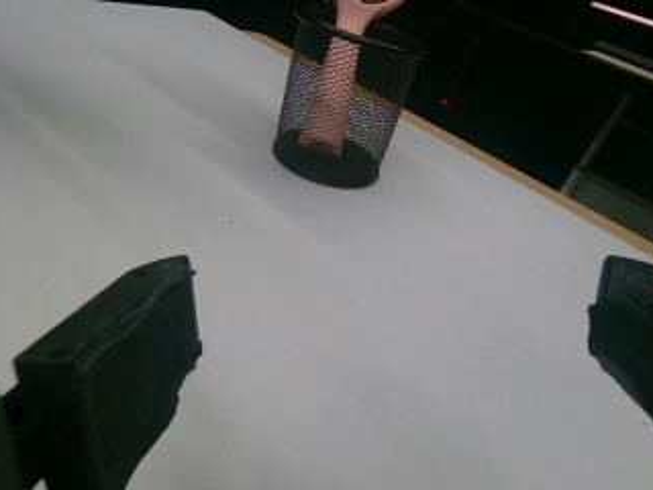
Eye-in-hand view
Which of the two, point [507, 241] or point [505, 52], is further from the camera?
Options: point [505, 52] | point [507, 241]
point [505, 52]
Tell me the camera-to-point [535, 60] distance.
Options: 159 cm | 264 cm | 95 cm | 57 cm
159 cm
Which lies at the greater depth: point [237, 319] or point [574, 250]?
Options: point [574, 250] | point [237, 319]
point [574, 250]
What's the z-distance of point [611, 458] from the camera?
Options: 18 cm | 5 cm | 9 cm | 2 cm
18 cm
